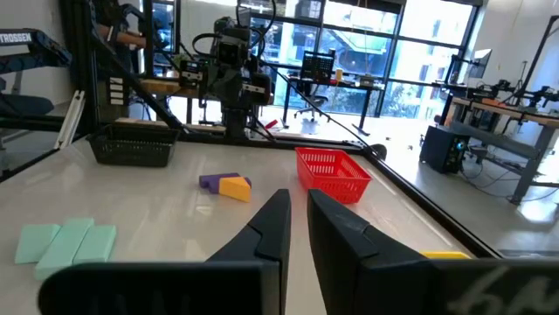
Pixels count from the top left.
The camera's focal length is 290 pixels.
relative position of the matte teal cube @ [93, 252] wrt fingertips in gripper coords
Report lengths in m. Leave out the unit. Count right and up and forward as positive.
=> (-0.210, -0.150, 0.153)
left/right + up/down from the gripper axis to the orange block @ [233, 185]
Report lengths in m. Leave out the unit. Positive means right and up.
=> (-0.085, -0.160)
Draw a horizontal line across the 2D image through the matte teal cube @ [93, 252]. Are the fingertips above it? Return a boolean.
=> True
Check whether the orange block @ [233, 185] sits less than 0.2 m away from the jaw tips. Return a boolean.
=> False
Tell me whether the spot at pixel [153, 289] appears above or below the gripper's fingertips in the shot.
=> Below
